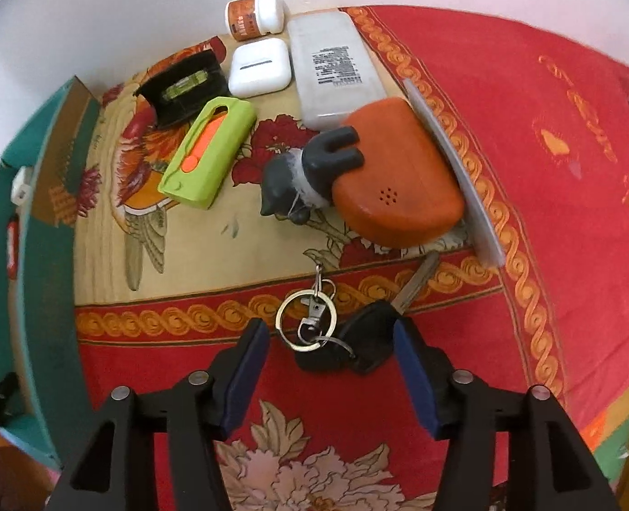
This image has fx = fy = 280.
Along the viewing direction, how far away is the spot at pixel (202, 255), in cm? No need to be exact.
I'd estimate 15 cm.
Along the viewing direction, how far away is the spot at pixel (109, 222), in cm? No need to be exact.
I'd estimate 16 cm.
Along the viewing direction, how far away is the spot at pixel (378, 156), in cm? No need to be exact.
I'd estimate 11 cm.
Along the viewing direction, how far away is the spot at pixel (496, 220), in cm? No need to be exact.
I'd estimate 14 cm.
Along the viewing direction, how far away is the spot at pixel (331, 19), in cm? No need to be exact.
I'd estimate 17 cm.
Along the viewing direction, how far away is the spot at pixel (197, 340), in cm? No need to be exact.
I'd estimate 14 cm.
